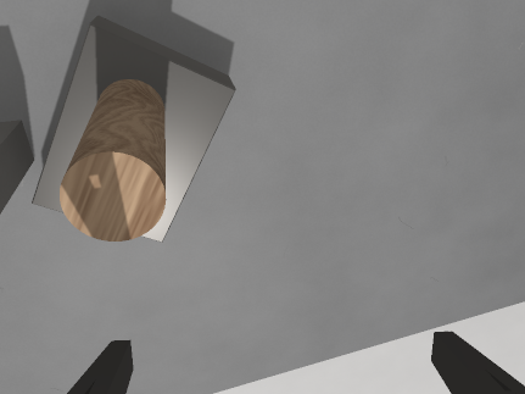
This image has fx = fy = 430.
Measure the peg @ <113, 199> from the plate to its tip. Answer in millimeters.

63

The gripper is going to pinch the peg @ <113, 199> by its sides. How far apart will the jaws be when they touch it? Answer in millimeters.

23

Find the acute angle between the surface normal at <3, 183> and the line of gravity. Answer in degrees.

90

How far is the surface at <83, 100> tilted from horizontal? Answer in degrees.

0

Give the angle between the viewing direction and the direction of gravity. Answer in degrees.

32

